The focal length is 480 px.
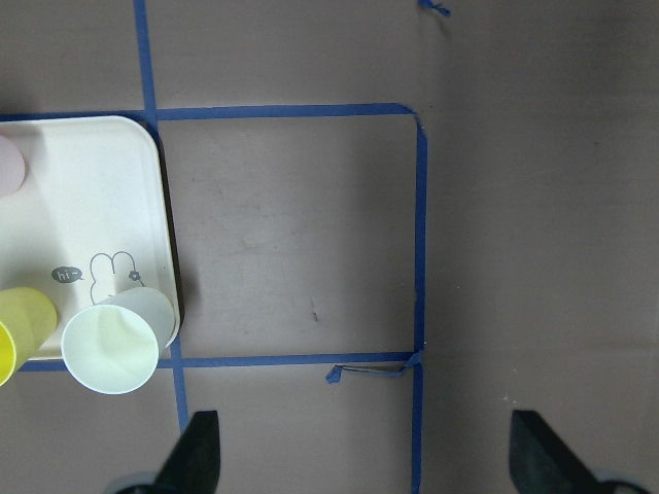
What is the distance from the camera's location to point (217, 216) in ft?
1.448

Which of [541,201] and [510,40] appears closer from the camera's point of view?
[510,40]

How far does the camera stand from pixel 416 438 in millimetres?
498

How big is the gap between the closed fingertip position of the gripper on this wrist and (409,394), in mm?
345

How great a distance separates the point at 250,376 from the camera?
0.478m

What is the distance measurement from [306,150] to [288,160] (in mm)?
18

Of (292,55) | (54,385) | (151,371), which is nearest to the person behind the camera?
(151,371)

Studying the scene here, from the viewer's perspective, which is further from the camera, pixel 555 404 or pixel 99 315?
pixel 555 404

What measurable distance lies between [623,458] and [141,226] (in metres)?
0.550

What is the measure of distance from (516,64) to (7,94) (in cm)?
44.3

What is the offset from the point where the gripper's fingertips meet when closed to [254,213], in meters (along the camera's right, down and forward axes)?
(-0.084, -0.090, 0.281)

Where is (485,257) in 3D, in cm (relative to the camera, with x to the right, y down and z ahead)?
(14.6, 0.8, 45.5)

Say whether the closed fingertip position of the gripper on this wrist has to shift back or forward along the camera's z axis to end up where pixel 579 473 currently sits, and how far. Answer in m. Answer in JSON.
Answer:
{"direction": "back", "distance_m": 0.049}

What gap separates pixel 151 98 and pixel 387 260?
257mm

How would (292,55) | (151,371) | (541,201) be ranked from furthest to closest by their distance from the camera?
(541,201) → (292,55) → (151,371)

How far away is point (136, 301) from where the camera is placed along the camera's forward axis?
404 millimetres

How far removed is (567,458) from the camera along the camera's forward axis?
0.381ft

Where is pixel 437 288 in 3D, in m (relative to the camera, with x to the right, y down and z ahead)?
(0.101, 0.038, 0.461)

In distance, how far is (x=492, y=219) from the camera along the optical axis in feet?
1.467

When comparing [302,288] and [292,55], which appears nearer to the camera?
[292,55]

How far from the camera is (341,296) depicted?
461 millimetres

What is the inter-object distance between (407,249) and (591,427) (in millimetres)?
279

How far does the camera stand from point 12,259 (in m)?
0.446

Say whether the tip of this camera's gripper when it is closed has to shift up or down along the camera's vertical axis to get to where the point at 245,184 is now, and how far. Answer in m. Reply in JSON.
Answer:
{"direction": "up", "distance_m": 0.116}

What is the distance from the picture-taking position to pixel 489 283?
461mm

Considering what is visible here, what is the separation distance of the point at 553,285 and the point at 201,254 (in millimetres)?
339

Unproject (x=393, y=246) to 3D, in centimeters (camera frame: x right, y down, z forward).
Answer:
(5.8, -0.2, 45.1)
